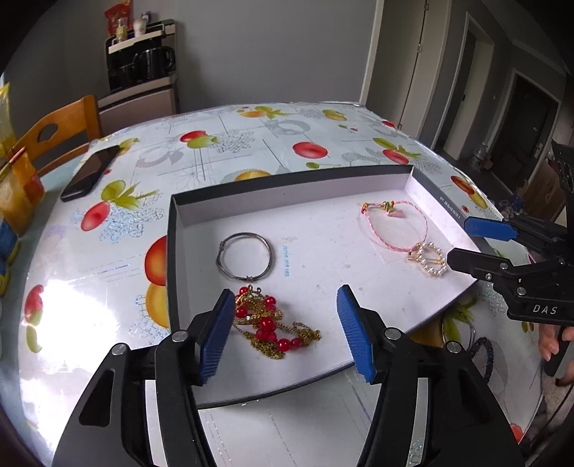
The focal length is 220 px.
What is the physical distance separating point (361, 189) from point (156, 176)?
277 millimetres

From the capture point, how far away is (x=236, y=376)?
12.3 cm

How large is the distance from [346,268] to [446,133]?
343.6cm

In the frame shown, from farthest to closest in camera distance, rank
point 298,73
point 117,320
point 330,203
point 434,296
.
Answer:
point 298,73
point 330,203
point 434,296
point 117,320

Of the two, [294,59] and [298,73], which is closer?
[294,59]

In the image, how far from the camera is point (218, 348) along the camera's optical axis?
8.3 centimetres

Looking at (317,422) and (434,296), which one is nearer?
(317,422)

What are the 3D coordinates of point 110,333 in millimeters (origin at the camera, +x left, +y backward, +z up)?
(147, -126, -79)

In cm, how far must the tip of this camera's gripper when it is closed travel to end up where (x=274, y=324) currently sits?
2.7

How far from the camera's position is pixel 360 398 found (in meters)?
0.117

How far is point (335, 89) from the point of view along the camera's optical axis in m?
1.292

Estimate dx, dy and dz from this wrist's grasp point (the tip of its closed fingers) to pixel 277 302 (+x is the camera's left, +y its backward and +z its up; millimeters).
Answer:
(8, -31, -14)

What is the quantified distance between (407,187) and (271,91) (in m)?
1.264

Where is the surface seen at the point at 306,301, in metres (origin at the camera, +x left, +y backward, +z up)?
(-0.015, -0.164, -0.049)

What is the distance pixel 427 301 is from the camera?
166 millimetres

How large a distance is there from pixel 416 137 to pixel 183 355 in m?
2.562

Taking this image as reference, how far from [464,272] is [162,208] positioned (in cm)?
30.0

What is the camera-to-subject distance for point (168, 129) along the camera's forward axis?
0.378 metres

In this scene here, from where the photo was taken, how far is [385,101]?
1.749 meters

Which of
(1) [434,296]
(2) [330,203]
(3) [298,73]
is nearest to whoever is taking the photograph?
(1) [434,296]

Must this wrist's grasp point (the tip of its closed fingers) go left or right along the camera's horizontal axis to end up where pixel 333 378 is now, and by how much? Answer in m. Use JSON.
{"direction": "right", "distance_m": 0.032}

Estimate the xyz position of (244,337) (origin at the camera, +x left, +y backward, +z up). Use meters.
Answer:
(0.030, -0.142, -0.070)

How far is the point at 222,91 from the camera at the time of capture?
1.063 metres

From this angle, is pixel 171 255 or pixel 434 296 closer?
pixel 171 255

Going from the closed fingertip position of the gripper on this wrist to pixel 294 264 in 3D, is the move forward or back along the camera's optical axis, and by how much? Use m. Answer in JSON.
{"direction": "forward", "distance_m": 0.054}

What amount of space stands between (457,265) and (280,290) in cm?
14.1

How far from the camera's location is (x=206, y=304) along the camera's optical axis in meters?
0.155
